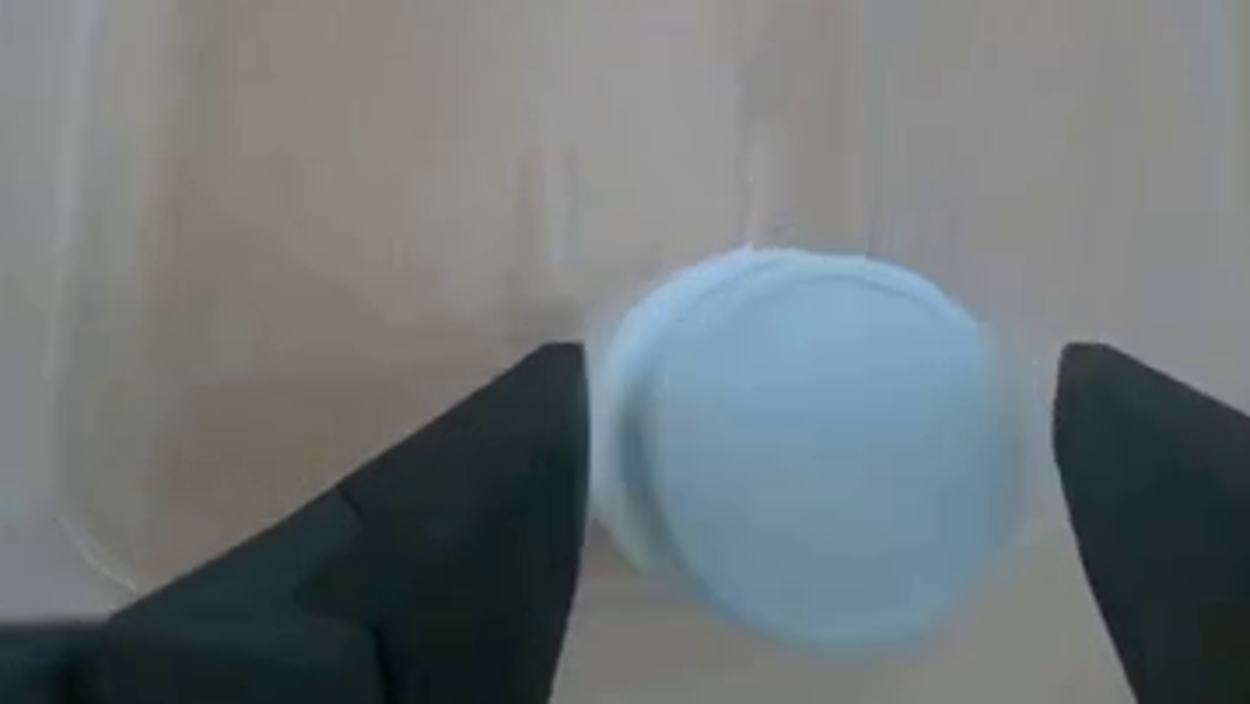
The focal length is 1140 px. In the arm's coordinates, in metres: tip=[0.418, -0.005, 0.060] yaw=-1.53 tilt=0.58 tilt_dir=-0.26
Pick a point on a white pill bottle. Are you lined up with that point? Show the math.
White pill bottle: at (803, 446)
Spot straight below the gripper: (804, 417)
Offset right in the image: about -0.002 m
Offset up in the image: about -0.003 m
Image right, in the arm's axes = (cos(yaw), sin(yaw)) = (cos(-1.53), sin(-1.53)) = (0.041, -0.999)
Image up, in the arm's axes = (-sin(yaw), cos(yaw)) = (0.999, 0.041)
Move = offset right * image right + offset up * image up = -0.002 * (0.041, -0.999) + (-0.003) * (0.999, 0.041) = (-0.003, 0.002) m
Target = tip + move = (0.418, -0.005) + (-0.003, 0.002) = (0.415, -0.003) m
Length of the move = sqrt((-0.003)^2 + 0.002^2) = 0.004 m
Lined up (within 0.02 m)? 0.004 < 0.02, so yes
